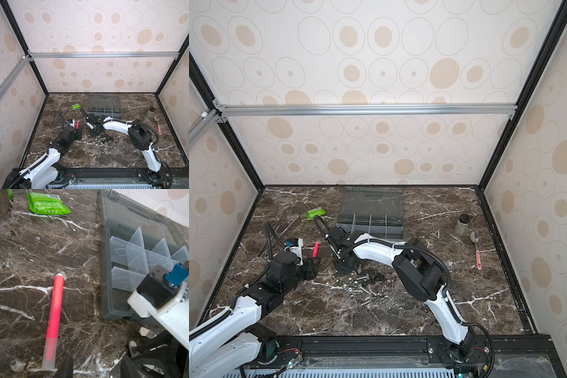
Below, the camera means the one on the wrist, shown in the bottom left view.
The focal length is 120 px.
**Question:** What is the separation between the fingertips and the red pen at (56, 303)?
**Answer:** About 11.4 cm.

